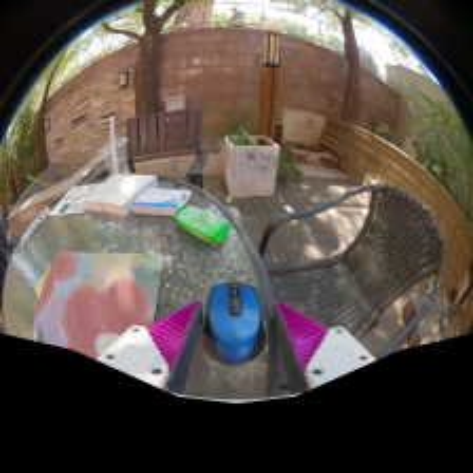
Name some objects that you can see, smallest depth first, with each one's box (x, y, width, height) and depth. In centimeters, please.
1. blue computer mouse: [205, 283, 61, 80]; 15.0 cm
2. green plastic packet: [175, 205, 55, 38]; 26.5 cm
3. white book: [101, 173, 55, 42]; 30.7 cm
4. white book: [84, 175, 45, 36]; 31.0 cm
5. white book: [133, 188, 59, 27]; 31.2 cm
6. black wicker chair: [260, 184, 183, 173]; 66.6 cm
7. brown wooden bench: [127, 108, 82, 80]; 89.9 cm
8. stone planter: [224, 135, 57, 63]; 150.3 cm

